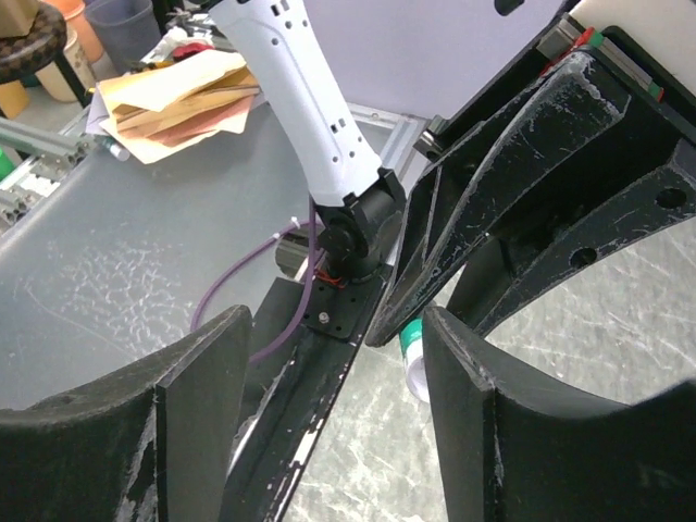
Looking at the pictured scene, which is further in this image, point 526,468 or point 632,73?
point 632,73

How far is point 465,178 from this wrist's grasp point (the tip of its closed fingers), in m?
0.08

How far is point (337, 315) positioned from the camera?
542 mm

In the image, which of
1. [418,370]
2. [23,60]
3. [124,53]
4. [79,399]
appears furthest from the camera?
[124,53]

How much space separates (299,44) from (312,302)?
28.3cm

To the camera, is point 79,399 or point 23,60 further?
point 23,60

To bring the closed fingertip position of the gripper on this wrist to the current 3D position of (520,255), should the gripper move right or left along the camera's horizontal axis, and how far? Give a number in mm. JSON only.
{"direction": "right", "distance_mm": 66}

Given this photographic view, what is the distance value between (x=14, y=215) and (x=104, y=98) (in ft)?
0.69

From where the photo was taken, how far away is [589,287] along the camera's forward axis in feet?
1.84

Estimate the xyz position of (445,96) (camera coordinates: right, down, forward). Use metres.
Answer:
(0.145, -0.245, 0.696)

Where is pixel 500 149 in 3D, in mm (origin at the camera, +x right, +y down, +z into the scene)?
(48, -35, 148)

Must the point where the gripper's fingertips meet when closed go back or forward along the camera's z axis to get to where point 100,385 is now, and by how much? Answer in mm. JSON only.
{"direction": "back", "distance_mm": 60}

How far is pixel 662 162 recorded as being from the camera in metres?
0.13

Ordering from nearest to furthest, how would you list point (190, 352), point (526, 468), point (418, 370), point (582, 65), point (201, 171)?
point (526, 468) < point (190, 352) < point (582, 65) < point (418, 370) < point (201, 171)

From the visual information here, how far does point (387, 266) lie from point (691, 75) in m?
0.45

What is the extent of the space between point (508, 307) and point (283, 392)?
1.227ft

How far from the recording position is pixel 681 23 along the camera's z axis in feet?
0.41

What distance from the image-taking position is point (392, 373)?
51.1 centimetres

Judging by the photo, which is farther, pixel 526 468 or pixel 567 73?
pixel 567 73

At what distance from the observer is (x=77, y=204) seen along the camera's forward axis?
0.67 meters

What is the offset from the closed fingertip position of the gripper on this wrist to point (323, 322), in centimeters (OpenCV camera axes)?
(-2.4, 5.2, 38.8)

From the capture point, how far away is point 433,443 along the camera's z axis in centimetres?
46.6

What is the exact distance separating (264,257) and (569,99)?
0.50 meters

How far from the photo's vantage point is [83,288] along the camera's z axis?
0.58m

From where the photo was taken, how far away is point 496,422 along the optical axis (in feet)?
0.24

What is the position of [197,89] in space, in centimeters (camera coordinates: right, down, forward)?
(-21.4, -24.3, 66.9)

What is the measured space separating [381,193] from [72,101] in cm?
207.7
